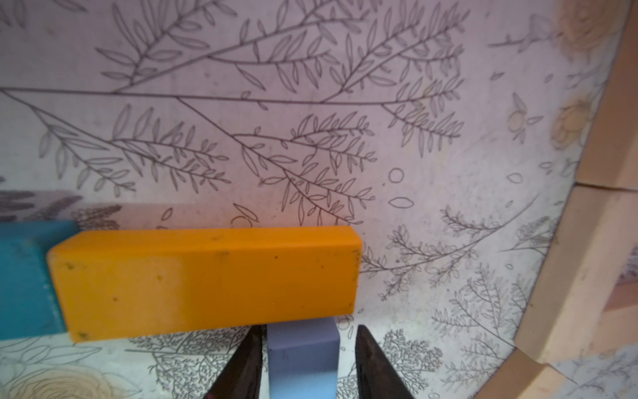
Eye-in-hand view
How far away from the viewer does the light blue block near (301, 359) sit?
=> 7.7 centimetres
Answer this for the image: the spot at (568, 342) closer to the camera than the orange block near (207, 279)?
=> no
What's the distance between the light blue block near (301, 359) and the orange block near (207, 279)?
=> 4.1 centimetres
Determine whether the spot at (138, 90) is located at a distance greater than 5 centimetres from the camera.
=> yes
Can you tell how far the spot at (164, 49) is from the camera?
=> 6.0 centimetres
